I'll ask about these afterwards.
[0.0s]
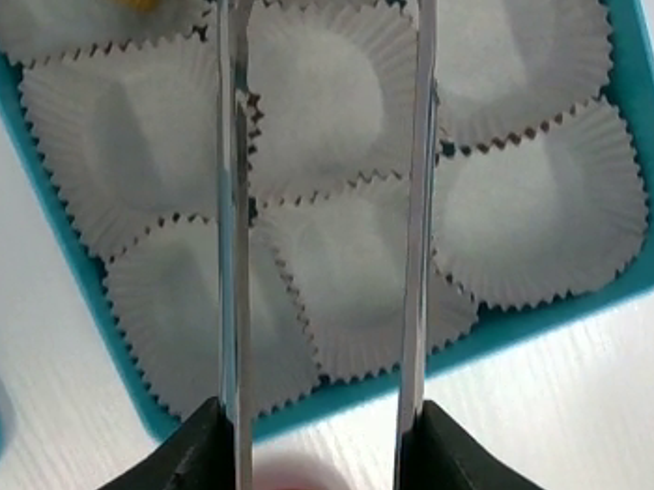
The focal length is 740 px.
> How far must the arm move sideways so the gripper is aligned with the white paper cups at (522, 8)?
It's 68 mm right.
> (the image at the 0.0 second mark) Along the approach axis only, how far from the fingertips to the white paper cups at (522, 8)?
Approx. 161 mm.
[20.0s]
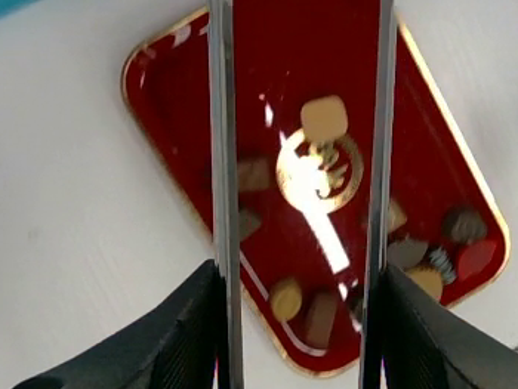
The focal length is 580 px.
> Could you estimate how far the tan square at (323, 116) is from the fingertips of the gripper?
Looks like 223 mm.
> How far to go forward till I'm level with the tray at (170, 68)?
About 211 mm, forward only.
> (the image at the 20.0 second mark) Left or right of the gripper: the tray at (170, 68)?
Looks like left.
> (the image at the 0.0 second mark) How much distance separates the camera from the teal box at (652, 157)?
That's 236 mm.
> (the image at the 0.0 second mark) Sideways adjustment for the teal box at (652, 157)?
Something like 107 mm right.
